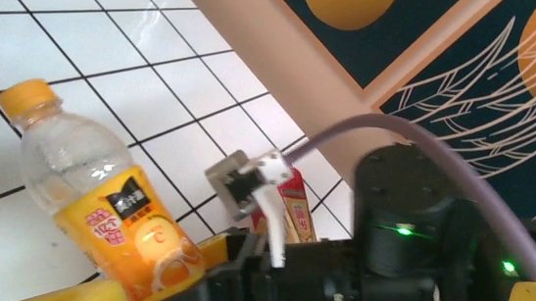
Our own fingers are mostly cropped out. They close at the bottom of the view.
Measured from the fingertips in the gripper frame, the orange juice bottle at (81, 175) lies 14.1 cm left, 4.0 cm down and 13.4 cm forward.
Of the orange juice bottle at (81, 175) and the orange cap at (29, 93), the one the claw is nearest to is the orange juice bottle.
